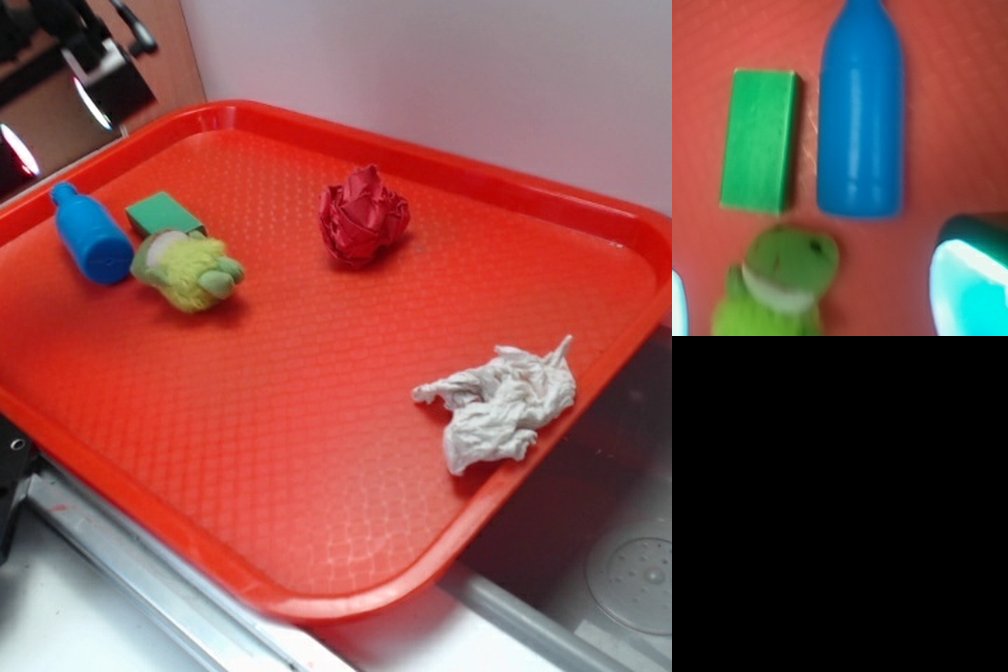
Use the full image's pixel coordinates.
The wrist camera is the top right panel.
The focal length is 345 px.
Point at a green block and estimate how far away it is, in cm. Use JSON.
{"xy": [760, 140], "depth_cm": 13.8}
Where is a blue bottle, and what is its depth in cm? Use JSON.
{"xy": [859, 99], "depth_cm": 12.3}
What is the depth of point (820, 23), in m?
0.150
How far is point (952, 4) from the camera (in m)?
0.139
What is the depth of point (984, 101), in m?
0.135
